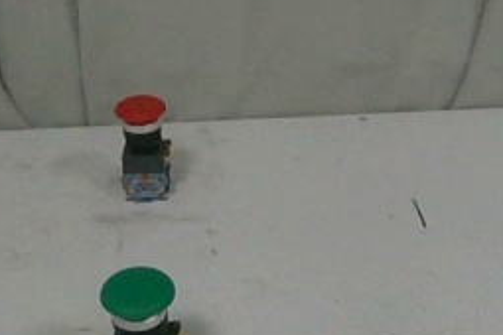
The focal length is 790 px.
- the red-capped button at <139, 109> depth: 58 centimetres
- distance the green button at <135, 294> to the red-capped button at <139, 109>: 21 centimetres
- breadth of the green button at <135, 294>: 4 centimetres
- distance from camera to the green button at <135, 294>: 40 centimetres
